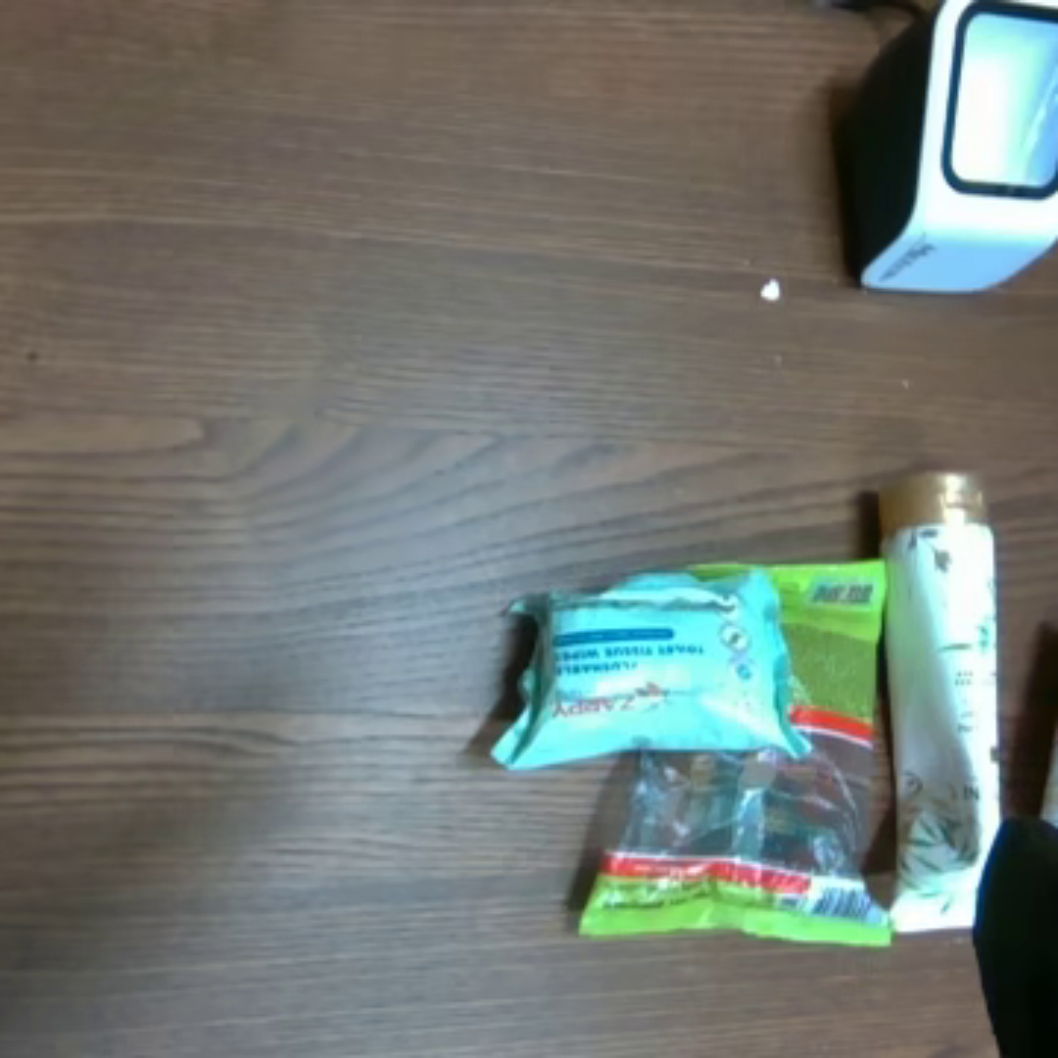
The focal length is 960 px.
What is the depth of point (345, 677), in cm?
40.7
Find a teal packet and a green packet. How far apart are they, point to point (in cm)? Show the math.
Teal packet: pixel (653, 674), depth ≈ 38.1 cm
Green packet: pixel (745, 839), depth ≈ 40.9 cm
Difference across the image ≈ 8.8 cm
Depth difference = 40.9 - 38.1 = 2.8 cm
Total distance = sqrt(difference across the image^2 + depth difference^2) = sqrt(8.8^2 + 2.8^2) = 9.2 cm
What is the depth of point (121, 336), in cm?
40.6
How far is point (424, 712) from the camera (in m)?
0.413
